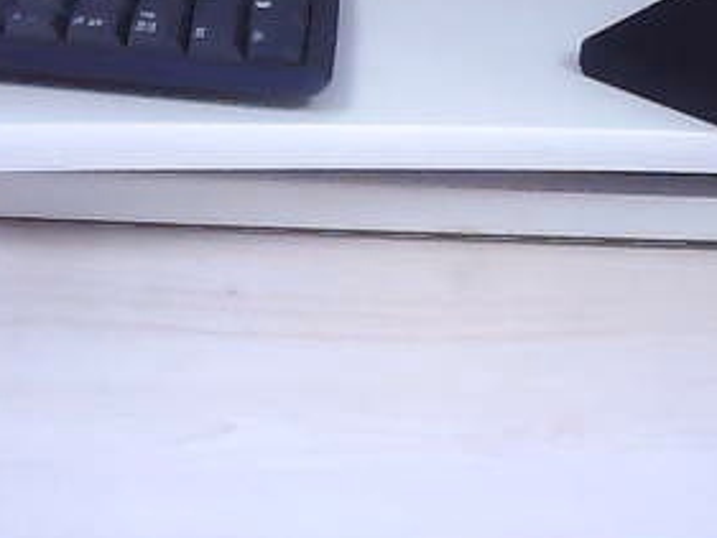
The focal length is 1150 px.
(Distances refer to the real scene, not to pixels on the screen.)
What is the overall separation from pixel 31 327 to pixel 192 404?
0.211 feet

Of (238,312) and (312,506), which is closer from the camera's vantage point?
(312,506)

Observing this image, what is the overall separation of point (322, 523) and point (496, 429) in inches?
2.74

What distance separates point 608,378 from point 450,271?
0.078m

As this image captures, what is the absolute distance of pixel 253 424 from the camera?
0.355 metres

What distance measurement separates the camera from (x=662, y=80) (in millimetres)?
441

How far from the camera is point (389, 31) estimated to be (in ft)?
1.557

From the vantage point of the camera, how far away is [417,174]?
1.393 feet

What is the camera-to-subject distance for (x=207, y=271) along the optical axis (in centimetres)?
42.2

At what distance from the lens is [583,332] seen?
0.410m

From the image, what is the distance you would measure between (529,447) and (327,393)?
0.218 feet

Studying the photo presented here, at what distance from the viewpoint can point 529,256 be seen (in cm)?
45.0

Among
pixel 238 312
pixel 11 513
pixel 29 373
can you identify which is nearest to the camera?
pixel 11 513

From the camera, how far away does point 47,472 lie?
331 mm

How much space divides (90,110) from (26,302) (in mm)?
67

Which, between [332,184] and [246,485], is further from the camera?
[332,184]

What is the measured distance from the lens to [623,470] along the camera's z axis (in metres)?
0.352

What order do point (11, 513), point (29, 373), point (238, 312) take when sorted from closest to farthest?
point (11, 513), point (29, 373), point (238, 312)

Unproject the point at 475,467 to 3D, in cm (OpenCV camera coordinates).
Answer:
(3.6, 6.0, 34.6)

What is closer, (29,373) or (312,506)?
(312,506)

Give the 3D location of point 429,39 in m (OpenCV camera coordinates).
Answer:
(0.029, -0.092, 0.471)

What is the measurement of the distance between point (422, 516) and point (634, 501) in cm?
6.6

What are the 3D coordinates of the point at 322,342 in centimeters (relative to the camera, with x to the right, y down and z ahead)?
(-1.2, 2.5, 39.3)
